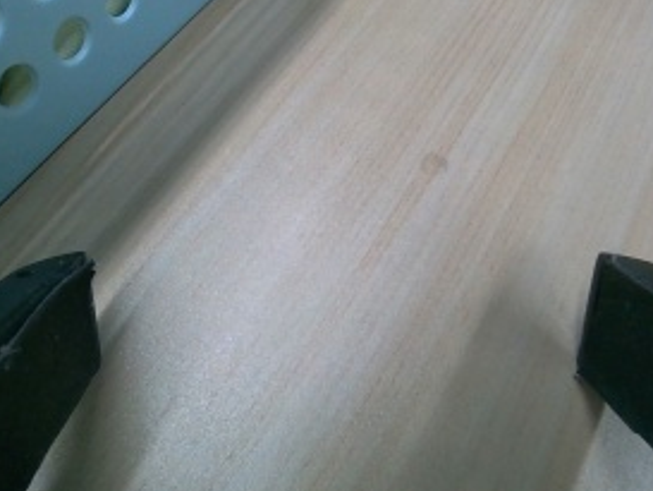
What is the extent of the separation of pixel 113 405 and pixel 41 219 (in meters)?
0.04

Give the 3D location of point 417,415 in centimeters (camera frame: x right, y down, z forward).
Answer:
(1.6, 3.1, 9.5)

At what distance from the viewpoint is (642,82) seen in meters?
0.14

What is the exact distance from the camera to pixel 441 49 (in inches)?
5.45

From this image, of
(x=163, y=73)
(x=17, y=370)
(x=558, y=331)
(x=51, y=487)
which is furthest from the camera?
(x=163, y=73)

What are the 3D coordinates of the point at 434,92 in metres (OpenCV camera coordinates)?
(0.027, -0.038, 0.131)

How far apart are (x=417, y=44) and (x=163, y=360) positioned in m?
0.10

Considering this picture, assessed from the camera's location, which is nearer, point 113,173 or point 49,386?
point 49,386

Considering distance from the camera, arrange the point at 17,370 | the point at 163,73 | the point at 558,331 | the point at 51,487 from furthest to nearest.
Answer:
the point at 163,73, the point at 558,331, the point at 51,487, the point at 17,370

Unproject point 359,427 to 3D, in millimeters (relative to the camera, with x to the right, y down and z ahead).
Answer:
(6, 32, 94)

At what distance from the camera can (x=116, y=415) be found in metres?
0.09

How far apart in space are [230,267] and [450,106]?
0.07m

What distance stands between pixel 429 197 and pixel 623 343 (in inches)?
1.94

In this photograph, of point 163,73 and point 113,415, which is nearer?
point 113,415

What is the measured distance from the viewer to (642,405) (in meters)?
0.08

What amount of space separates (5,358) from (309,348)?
0.05m

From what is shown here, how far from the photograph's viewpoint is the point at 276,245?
10.8cm

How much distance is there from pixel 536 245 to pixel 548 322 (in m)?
0.02

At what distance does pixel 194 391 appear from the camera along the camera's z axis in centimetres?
9.3

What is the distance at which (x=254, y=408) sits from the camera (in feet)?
0.31

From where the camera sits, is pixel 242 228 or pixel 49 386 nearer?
pixel 49 386

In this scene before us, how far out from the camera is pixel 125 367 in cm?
9.4

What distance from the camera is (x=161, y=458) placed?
88mm
